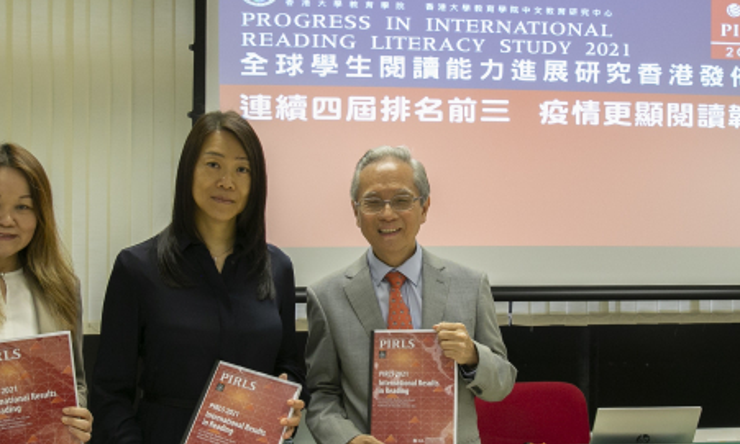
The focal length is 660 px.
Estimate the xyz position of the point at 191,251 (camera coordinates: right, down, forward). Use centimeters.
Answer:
(-39, 7, 143)

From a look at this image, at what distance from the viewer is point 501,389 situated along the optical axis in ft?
4.95

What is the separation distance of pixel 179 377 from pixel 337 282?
1.42ft

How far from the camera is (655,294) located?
3365mm

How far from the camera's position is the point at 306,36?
3162 millimetres

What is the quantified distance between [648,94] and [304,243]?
6.23ft

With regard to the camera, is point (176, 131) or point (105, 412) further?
point (176, 131)

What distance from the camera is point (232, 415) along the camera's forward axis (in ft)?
4.37

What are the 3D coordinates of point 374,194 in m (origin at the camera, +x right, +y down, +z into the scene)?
(0.01, -0.07, 1.55)

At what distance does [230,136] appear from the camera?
144cm

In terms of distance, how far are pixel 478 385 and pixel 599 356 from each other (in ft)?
8.05

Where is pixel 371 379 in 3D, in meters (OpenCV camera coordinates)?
(0.00, 0.35, 1.45)

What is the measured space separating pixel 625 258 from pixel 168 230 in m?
2.62

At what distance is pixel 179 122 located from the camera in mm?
3198

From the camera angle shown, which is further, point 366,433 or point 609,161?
point 609,161

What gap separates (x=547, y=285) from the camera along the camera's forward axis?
3.33 metres

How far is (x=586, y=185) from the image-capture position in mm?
3361

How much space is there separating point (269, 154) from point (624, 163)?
5.85 ft

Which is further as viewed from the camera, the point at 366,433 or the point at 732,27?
the point at 732,27

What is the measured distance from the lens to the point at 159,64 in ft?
10.5

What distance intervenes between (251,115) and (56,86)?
0.95 meters
